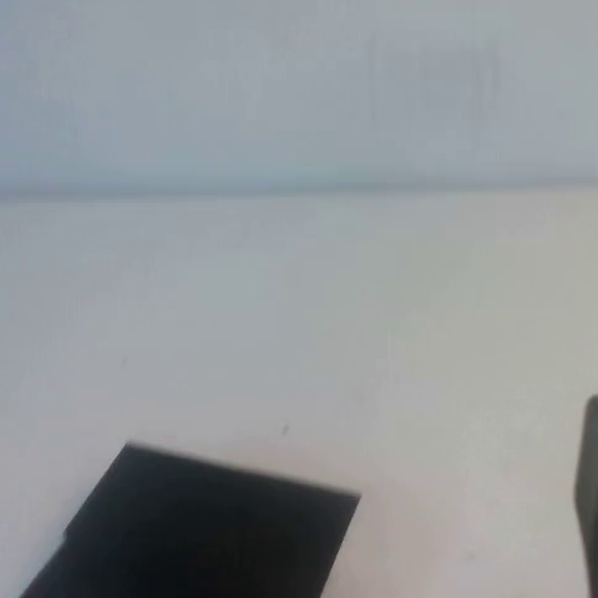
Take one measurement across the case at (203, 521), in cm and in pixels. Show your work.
Real size ≈ 17.1 cm
Endpoints: (71, 521), (349, 521)
Size in pixels = 349 - 71 = 278 px
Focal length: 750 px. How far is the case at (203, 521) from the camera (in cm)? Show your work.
Depth = focal length · real size / size in pixels = 750 · 17.1 / 278 = 46.1 cm
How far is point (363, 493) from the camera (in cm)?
49.5
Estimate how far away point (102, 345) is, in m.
0.65
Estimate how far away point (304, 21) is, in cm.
68.0
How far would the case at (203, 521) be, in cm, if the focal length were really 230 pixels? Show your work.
Depth = focal length · real size / size in pixels = 230 · 17.1 / 278 = 14.1 cm
